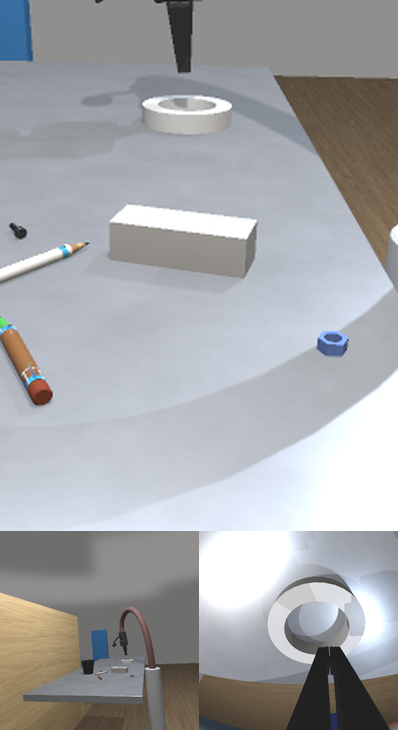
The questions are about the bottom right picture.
The roll of tape is at a depth of 13.4 cm.
To line the gripper up with the roll of tape, it needs to move 1.7 cm to the left.
According to the wrist camera, the roll of tape sits relative to the claw's center line at 4.4 cm up.
